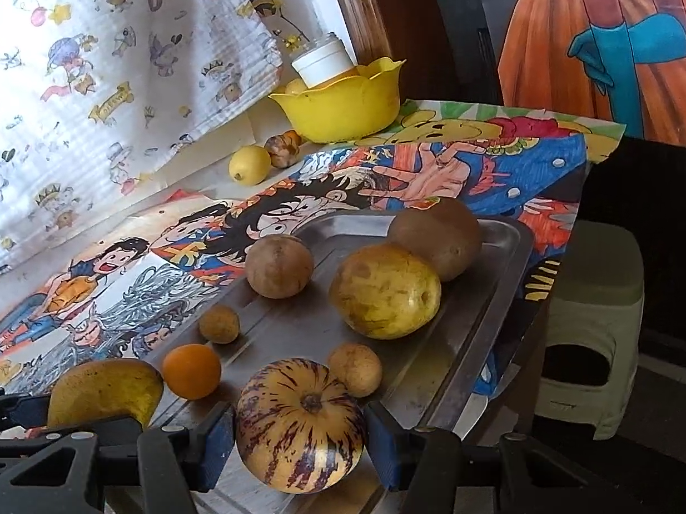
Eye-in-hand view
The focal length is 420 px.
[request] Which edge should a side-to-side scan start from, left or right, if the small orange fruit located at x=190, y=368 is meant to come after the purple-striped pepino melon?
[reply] Right.
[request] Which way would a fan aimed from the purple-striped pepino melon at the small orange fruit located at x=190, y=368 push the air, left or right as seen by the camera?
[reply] Left.
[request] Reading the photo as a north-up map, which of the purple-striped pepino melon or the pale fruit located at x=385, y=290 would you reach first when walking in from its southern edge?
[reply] The purple-striped pepino melon.
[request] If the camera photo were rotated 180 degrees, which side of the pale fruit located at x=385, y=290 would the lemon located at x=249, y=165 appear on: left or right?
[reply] Right.
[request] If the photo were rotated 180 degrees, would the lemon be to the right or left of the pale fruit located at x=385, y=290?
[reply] Right.
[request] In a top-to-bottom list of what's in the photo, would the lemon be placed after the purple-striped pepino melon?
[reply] No.
